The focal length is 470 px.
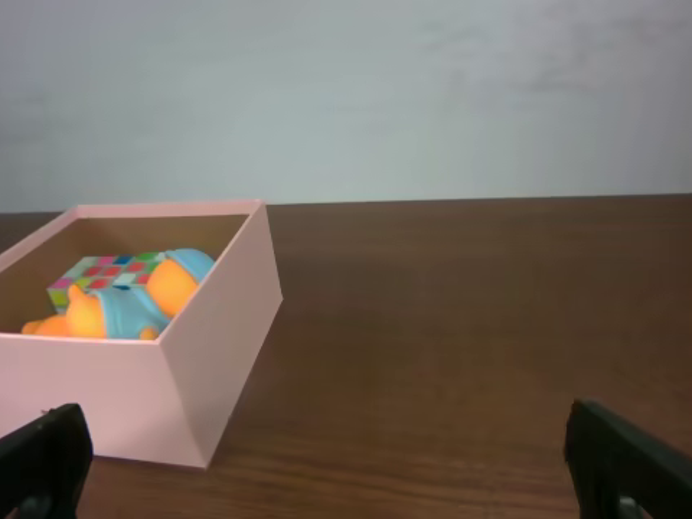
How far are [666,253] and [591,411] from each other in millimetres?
456

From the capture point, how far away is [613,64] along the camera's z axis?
51.4 centimetres

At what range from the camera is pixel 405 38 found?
1.722ft

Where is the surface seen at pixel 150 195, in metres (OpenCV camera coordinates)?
(-0.286, -0.094, 0.665)

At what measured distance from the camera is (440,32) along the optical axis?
518 mm

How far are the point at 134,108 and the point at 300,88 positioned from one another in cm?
22.9

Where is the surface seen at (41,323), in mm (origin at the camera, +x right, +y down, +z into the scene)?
(-224, 47, 327)

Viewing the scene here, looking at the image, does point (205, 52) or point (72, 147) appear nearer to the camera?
point (205, 52)

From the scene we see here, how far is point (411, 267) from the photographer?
18.80 inches

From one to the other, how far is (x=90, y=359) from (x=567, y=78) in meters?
0.537

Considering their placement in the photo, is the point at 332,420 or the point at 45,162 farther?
the point at 45,162

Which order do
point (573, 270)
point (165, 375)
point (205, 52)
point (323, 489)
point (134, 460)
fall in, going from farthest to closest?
point (205, 52) > point (573, 270) > point (134, 460) > point (323, 489) > point (165, 375)

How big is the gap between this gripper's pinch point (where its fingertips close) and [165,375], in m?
0.176

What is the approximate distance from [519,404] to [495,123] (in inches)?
14.07

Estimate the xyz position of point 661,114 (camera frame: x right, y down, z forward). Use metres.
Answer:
(0.345, -0.159, 0.533)

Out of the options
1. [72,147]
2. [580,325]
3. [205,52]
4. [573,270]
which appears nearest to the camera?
[580,325]

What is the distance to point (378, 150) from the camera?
59.2 cm

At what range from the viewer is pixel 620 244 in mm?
486

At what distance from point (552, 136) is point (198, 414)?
0.493 m

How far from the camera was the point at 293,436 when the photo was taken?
0.305 m

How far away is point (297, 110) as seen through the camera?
1.896 ft

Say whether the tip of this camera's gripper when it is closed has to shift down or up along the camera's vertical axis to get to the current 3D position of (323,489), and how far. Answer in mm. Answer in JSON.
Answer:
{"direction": "down", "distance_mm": 99}

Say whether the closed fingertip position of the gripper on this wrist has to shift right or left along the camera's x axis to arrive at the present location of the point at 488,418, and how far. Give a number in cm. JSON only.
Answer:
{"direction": "right", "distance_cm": 9.7}

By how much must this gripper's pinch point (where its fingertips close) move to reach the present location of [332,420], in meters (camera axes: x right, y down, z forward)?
(-0.003, 0.073, 0.219)

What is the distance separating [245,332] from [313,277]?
0.135 m

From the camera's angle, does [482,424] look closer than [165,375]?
No

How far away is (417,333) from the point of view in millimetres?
386
